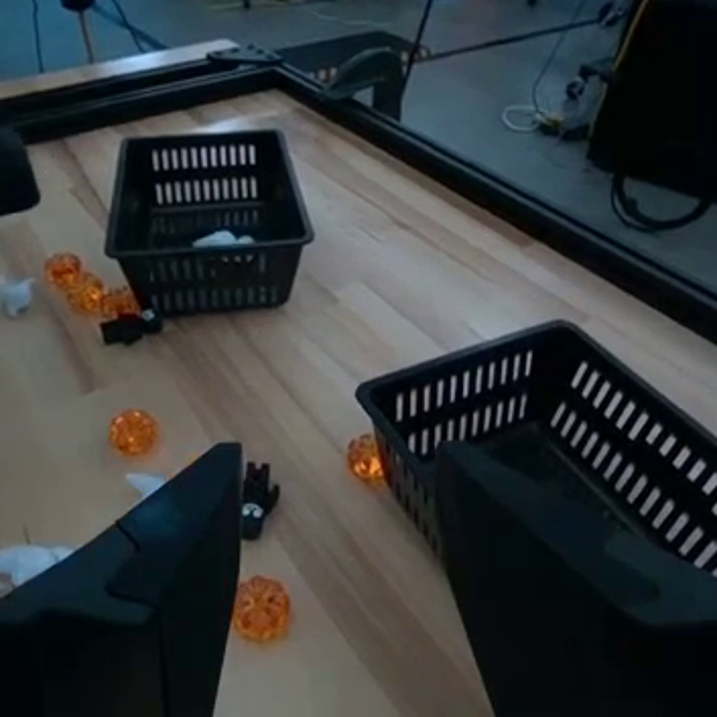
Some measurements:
L/R offset to the basket at (x=202, y=185) from the tips in centimetres? Count right as positive.
-6.5
Tell me the along-axis distance from the gripper's tips to the basket at (x=202, y=185). Report lengths in centimetres.
36.8
Robot, how far up or down in your own frame do you need to shift to line up with the basket at (x=202, y=185) in centimetres? Count up as positive.
0.4
